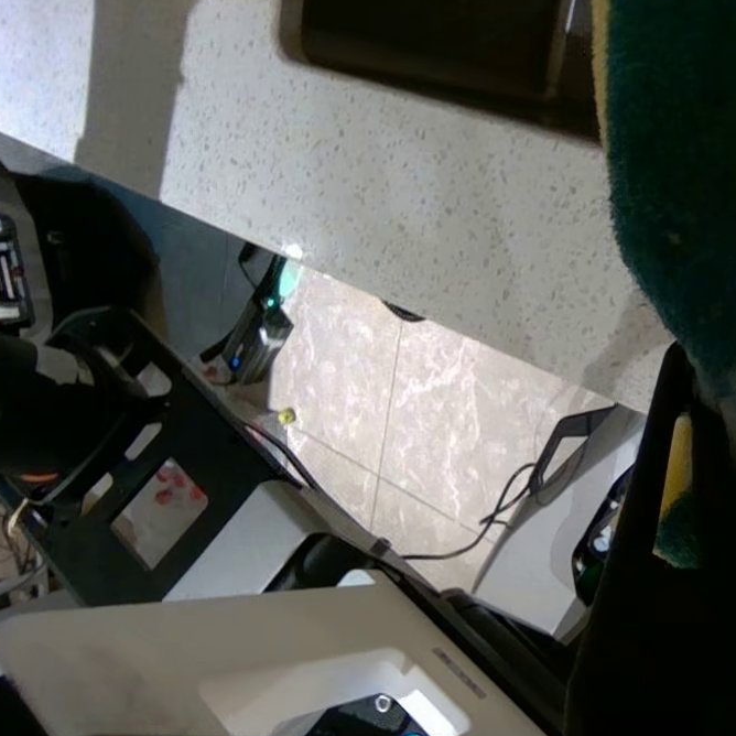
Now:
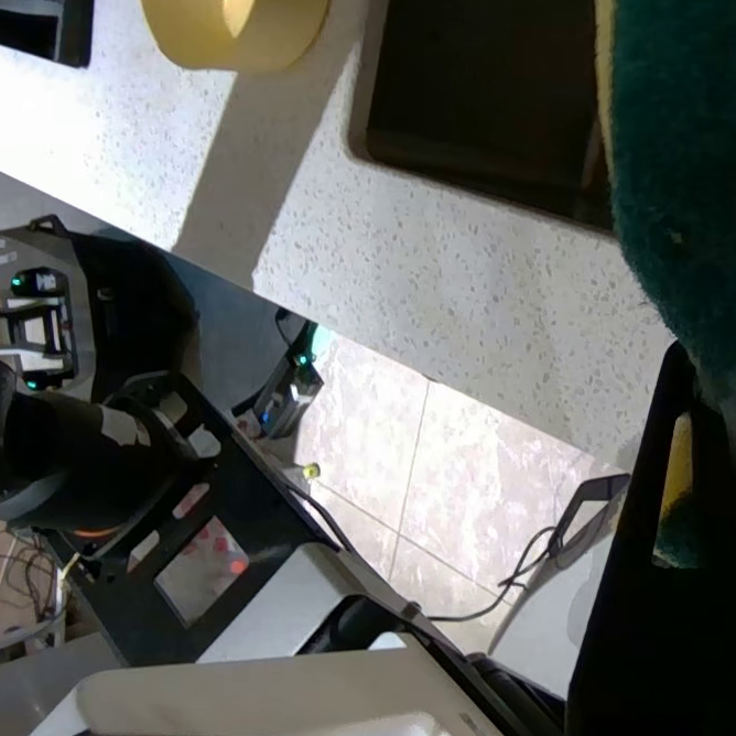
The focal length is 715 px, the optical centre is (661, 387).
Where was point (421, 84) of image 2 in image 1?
out of view
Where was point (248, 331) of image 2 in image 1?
[211, 273]
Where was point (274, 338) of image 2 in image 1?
[240, 281]
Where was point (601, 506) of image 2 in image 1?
[580, 441]
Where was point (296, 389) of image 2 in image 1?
[266, 333]
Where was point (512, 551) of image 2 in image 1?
[493, 490]
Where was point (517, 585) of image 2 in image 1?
[498, 523]
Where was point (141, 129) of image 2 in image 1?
[52, 36]
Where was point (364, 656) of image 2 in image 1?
[330, 592]
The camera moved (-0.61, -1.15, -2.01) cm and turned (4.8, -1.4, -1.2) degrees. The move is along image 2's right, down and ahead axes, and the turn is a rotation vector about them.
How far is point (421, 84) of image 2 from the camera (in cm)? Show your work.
In image 1: out of view, so can't triangulate
Depth ≈ 43.4 cm
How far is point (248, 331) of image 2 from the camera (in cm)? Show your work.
In image 1: (211, 273)
Lens distortion: small
With the camera's turn undone = (211, 273) rotated by (-4.8, 1.4, 1.2) degrees = (241, 326)
Shift in x = 241 - 248 = -7 px, too small to triangulate
Depth ≈ 177.4 cm
